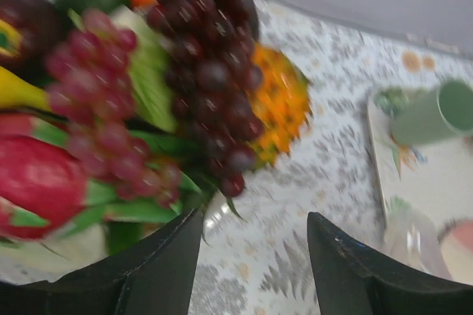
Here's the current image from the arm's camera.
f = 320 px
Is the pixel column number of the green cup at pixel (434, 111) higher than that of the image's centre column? Yes.
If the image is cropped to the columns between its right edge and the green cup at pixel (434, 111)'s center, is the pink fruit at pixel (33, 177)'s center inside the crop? No.
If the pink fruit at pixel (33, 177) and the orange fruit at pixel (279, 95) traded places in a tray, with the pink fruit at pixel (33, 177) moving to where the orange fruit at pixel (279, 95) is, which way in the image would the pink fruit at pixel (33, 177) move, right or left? Right.
